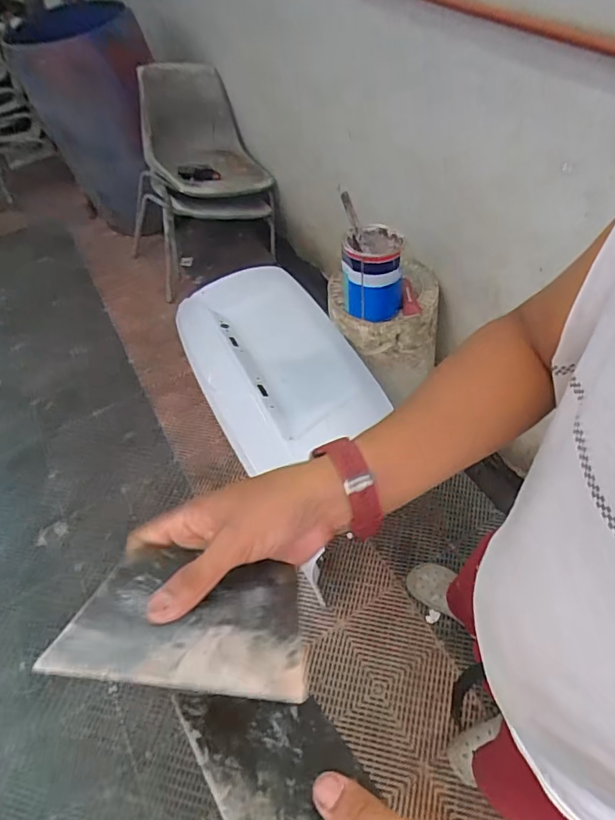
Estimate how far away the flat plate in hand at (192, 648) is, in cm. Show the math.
Edge pixels: (34, 662), (308, 695)
Real size: about 17.4 cm
Size in pixels = sqrt((308 - 34)^2 + (695 - 662)^2) = 276 px
Focal length: about 500 px
Depth = focal length * real size / size in pixels = 500 * 17.4 / 276 = 31.5 cm
